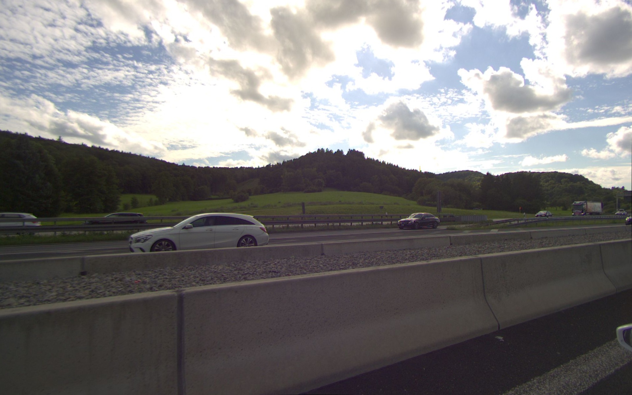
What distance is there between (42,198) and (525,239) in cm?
8158

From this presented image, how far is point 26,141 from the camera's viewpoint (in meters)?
64.0

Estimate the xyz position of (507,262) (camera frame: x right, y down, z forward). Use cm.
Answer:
(254, 80, 436)

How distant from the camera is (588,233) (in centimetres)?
987

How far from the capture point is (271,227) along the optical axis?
39.4 feet

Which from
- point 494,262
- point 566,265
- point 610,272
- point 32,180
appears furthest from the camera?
point 32,180

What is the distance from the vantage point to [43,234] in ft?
57.8

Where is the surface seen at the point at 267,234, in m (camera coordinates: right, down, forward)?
(-1.89, 1.23, 11.88)

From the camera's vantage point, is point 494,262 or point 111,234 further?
point 111,234

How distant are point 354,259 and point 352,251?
931 mm

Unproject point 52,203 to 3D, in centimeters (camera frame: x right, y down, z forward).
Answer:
(-5508, 64, 6720)

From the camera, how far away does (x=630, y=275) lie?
244 inches

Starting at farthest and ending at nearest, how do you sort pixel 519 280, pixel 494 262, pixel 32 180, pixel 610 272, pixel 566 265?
pixel 32 180
pixel 610 272
pixel 566 265
pixel 519 280
pixel 494 262

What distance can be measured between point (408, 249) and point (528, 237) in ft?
15.8

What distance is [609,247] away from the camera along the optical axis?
244 inches

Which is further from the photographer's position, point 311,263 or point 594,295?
point 594,295

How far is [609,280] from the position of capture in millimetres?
5713

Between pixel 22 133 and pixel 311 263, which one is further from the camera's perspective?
pixel 22 133

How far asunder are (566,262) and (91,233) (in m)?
21.1

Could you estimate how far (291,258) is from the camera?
4.95m

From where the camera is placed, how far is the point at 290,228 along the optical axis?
12.4 metres

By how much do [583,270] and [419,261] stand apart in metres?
3.02

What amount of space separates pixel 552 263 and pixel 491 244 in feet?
6.16
